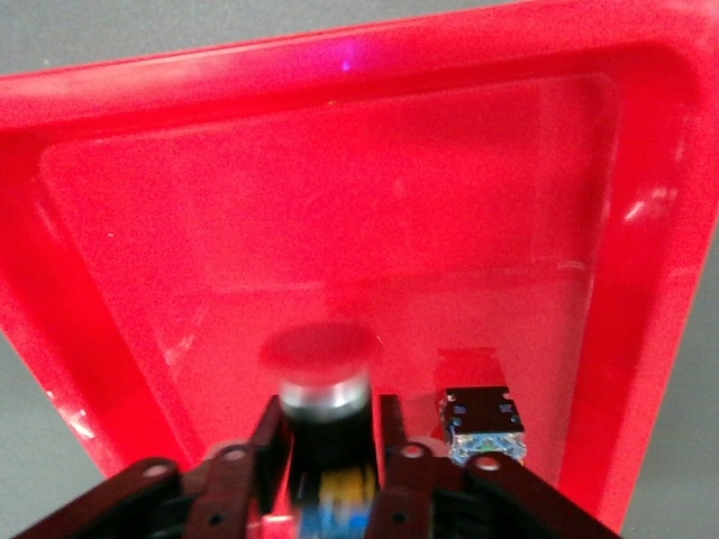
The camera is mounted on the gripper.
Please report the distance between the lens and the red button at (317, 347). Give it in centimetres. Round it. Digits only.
21
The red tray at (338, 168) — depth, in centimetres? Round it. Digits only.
17
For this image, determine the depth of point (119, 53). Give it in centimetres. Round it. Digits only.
15
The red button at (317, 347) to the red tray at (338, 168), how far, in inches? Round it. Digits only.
3
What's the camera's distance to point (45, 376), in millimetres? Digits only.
184
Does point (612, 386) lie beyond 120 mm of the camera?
yes
